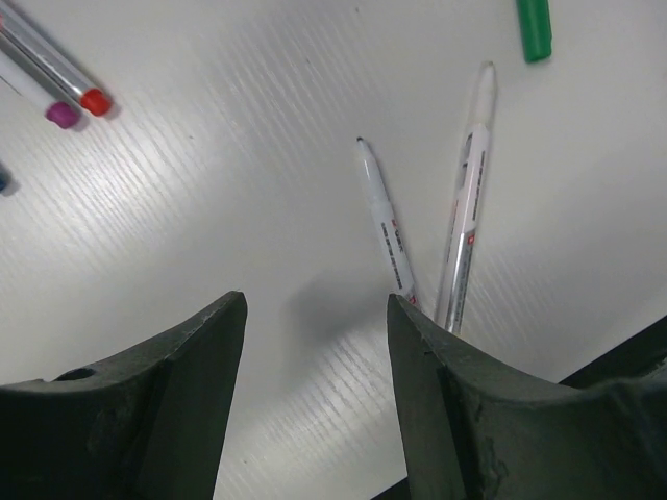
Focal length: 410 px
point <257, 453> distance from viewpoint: 0.197 m
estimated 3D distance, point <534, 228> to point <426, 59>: 0.093 m
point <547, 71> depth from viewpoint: 0.185 m
